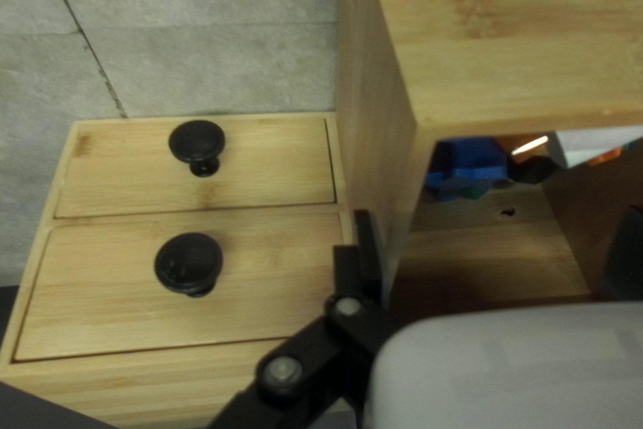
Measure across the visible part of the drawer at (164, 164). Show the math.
Physical size ≈ 15.6 cm
Edge pixels: (66, 170), (329, 155)
Size in pixels = sqrt((329 - 66)^2 + (170 - 155)^2) = 263 px
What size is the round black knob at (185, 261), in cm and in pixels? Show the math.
Physical size ≈ 3.0 cm
Edge pixels: (157, 253), (220, 271)
Size in pixels = sqrt((220 - 157)^2 + (271 - 253)^2) = 66 px
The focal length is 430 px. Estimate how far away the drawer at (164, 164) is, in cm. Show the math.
Distance from the camera = focal length * physical size / size in pixels = 430 * 15.6 / 263 = 25.5 cm
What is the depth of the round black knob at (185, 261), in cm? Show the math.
Distance from the camera = focal length * physical size / size in pixels = 430 * 3.0 / 66 = 19.5 cm
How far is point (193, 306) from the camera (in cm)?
21.2
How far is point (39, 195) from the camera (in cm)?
33.6
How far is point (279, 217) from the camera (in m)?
0.244
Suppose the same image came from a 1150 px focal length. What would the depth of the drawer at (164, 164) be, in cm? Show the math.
Distance from the camera = focal length * physical size / size in pixels = 1150 * 15.6 / 263 = 68.2 cm
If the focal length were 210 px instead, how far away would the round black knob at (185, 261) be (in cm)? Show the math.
Distance from the camera = focal length * physical size / size in pixels = 210 * 3.0 / 66 = 9.5 cm
